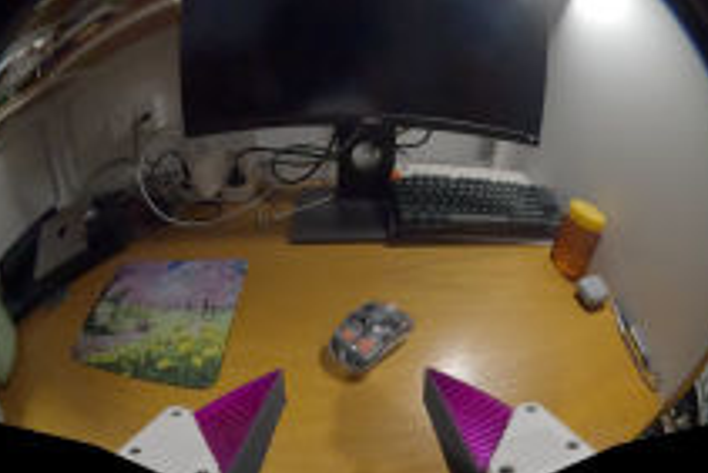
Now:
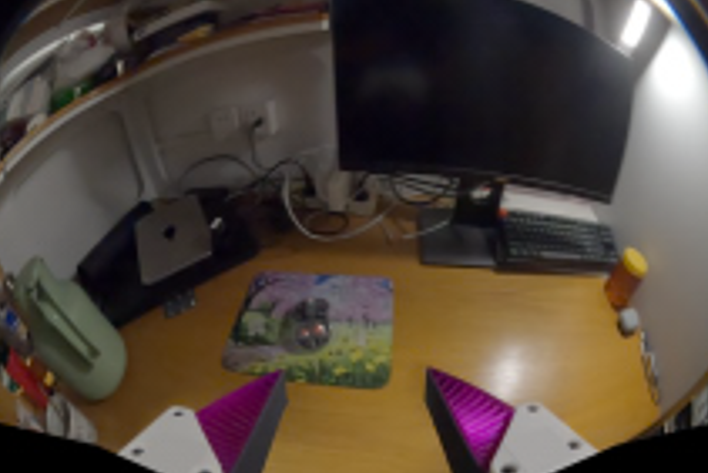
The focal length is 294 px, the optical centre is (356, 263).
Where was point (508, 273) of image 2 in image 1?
[404, 246]
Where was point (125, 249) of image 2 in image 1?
[33, 251]
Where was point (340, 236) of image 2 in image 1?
[206, 222]
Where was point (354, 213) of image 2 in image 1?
[228, 200]
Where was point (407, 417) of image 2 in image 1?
hidden
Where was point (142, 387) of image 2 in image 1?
[24, 375]
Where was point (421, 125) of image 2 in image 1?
[264, 70]
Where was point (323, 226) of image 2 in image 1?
[194, 214]
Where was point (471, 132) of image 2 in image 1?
[323, 67]
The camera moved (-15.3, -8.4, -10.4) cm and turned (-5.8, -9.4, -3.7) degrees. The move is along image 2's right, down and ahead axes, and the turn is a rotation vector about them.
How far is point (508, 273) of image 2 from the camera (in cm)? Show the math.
Same point in image 1: (404, 246)
Lens distortion: too large to triangulate
Depth: about 54.0 cm
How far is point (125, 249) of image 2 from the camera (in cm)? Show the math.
Same point in image 1: (33, 251)
Lens distortion: too large to triangulate
Depth: about 55.8 cm
